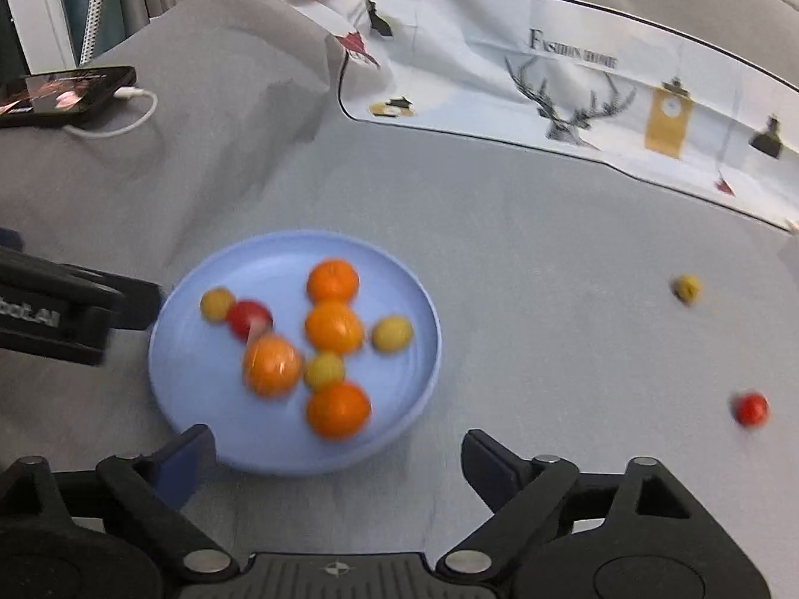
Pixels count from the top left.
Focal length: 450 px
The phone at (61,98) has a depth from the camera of 10.2 in.
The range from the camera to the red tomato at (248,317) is 11.9 in.
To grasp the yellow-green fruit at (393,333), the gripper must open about 1.1 in.
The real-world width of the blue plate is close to 7.8 in.
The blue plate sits 12.0 in from the camera.
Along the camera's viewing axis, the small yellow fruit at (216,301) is 12.6 in out.
